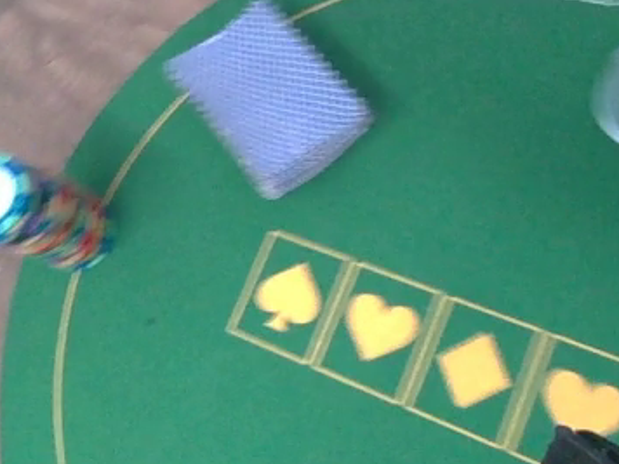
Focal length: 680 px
Prompt: the blue-and-white diamond-backed card @ 273,99, width
I need it in millimeters. Tell me briefly.
Response: The real width of the blue-and-white diamond-backed card @ 273,99 is roughly 89 mm.

Prompt: how far away is the blue-and-white diamond-backed card @ 273,99 from the camera in this shot
I need it in millimeters. Tell me briefly.
Response: The camera is separated from the blue-and-white diamond-backed card @ 273,99 by 331 mm.

